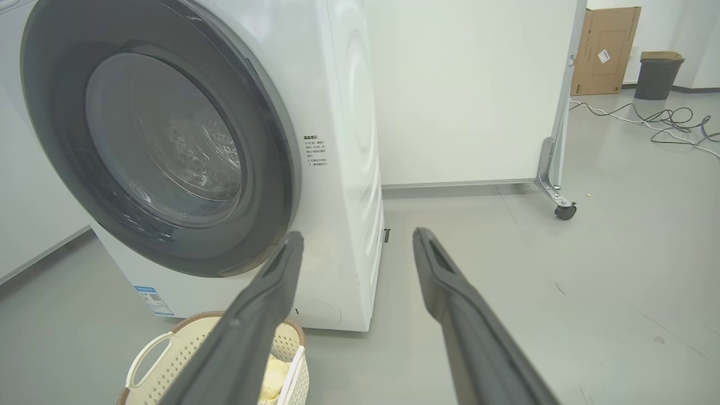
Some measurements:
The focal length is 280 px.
Input: Depth reading at point (61, 223)?
Output: 1.05 m.
Input: Depth reading at the bin located at (657, 76)?
Output: 2.03 m.
Input: Depth reading at the cardboard box located at (604, 51)?
Output: 2.26 m.
Input: Depth reading at point (88, 119)?
Output: 0.44 m.
Input: Depth reading at point (602, 22)?
Output: 2.17 m.
Input: Depth reading at point (643, 221)?
Output: 0.85 m.
Input: Which is farther from the spot the photo was taken from, point (550, 248) or point (122, 259)?
Output: Point (550, 248).
